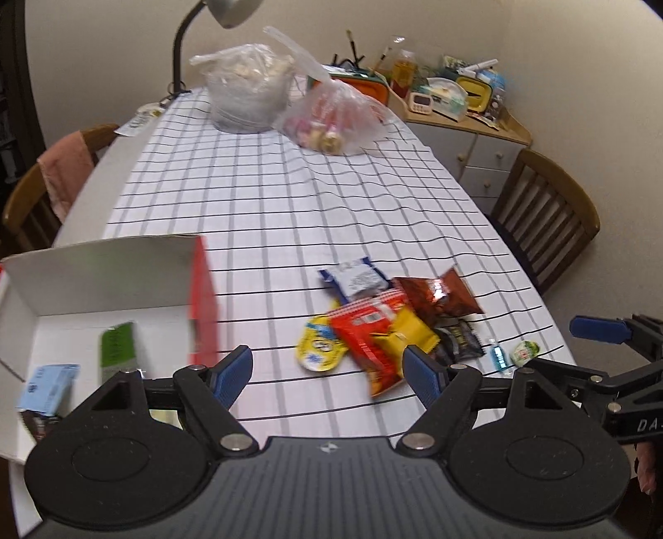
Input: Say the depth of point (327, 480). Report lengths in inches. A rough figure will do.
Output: Maybe 2 in.
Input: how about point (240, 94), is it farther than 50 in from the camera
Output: No.
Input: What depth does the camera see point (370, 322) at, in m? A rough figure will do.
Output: Approximately 0.32 m.
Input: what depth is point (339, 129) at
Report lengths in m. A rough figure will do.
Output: 0.58 m or so.
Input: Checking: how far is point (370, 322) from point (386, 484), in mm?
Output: Around 279 mm, point to point.
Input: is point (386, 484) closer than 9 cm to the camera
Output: Yes.
